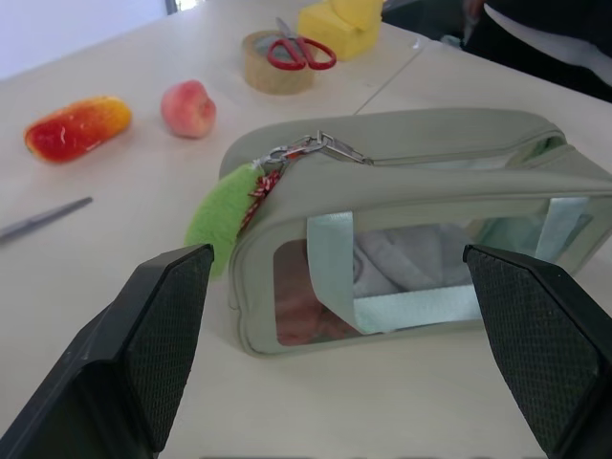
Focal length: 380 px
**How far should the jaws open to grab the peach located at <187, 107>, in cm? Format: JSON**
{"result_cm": 5.5}

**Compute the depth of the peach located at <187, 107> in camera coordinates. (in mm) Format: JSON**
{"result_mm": 402}

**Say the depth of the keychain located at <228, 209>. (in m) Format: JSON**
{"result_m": 0.181}

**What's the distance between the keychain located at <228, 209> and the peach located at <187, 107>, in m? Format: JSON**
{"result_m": 0.268}

